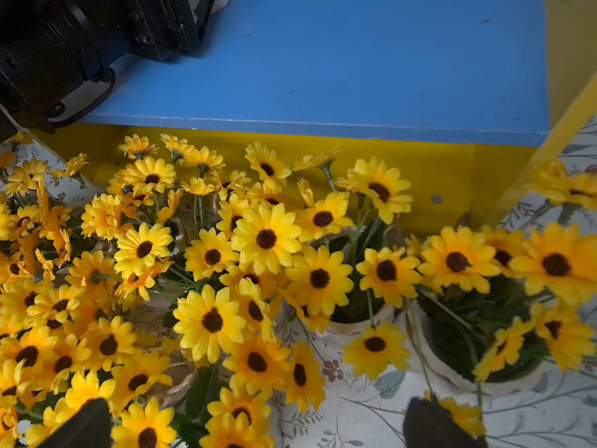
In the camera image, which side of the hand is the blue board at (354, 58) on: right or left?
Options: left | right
right
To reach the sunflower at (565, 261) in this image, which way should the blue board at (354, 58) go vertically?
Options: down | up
down
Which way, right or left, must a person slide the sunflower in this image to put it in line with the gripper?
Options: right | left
left
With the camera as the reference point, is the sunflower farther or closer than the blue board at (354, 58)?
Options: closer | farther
closer
